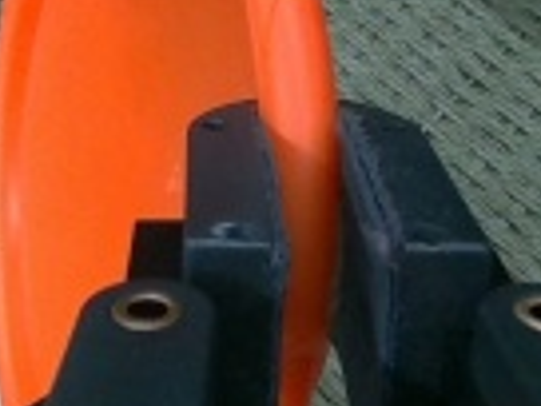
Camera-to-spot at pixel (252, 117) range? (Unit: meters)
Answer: Maybe 0.099 meters.
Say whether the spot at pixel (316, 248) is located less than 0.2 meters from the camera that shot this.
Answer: yes
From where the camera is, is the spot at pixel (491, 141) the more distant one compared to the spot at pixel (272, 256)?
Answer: yes
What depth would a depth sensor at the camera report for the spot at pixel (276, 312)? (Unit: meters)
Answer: Somewhere near 0.078 meters.
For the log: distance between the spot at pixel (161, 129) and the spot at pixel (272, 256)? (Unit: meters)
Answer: That's roughly 0.127 meters.
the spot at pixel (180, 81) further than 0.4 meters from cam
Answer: no
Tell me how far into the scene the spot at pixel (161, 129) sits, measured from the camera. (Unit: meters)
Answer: Around 0.198 meters.
